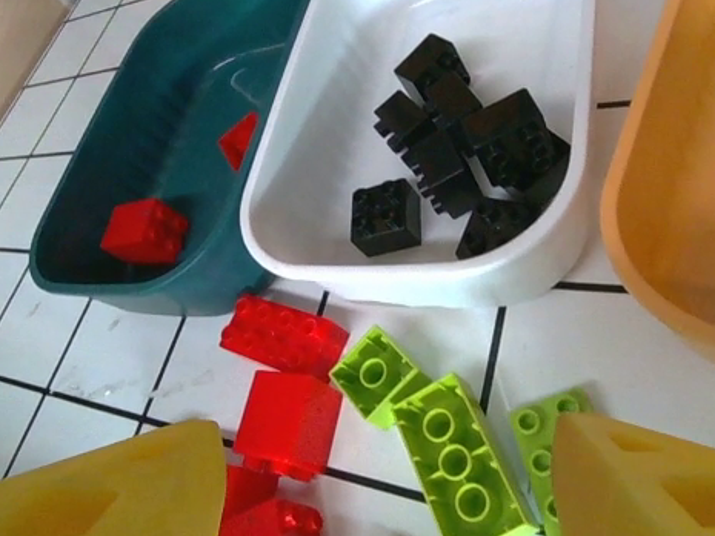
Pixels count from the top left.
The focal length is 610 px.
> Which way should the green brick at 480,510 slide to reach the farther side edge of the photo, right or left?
Left.
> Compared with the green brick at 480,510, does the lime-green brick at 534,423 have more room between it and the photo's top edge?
No.
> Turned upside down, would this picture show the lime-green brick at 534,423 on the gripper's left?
Yes.
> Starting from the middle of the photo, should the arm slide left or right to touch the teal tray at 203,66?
Left.
